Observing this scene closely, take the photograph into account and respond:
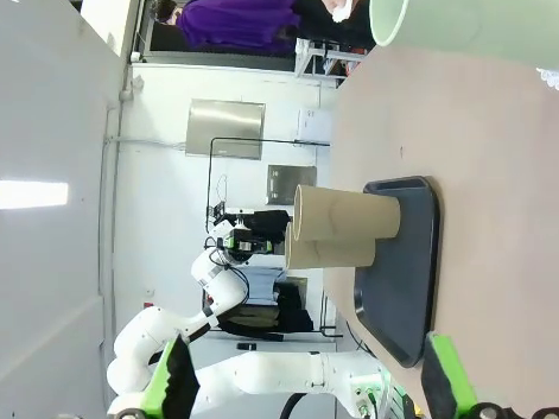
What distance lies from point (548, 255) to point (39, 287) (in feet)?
10.576

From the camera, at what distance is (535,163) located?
1.054 ft

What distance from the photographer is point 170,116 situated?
172.34 inches

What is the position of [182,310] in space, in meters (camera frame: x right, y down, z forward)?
(-1.015, 1.035, 4.308)

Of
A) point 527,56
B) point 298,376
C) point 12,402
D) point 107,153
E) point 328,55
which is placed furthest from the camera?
point 107,153

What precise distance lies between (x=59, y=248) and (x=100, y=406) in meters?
1.756

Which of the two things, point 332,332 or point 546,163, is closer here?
point 546,163

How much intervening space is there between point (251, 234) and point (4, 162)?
2.097 m

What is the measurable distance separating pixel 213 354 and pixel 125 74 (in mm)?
3140

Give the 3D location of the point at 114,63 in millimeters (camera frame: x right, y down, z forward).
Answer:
(-1730, -1527, 4118)

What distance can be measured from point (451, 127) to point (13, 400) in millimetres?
2947

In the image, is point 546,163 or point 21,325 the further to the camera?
point 21,325

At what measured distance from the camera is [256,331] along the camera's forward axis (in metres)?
4.112

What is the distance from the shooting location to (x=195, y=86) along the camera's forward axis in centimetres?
441.0

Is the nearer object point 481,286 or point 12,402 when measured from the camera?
point 481,286

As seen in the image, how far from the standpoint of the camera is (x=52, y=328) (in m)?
2.939

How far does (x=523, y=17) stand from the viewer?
23.1cm

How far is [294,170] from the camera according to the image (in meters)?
4.432

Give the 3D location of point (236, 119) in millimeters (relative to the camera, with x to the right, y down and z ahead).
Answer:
(-447, -936, 4403)

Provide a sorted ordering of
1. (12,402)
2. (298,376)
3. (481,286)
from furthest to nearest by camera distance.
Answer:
(12,402)
(298,376)
(481,286)

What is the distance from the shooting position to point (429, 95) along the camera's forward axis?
0.559 metres

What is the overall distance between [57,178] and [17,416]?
1.806 m

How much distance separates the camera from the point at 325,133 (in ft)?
14.309
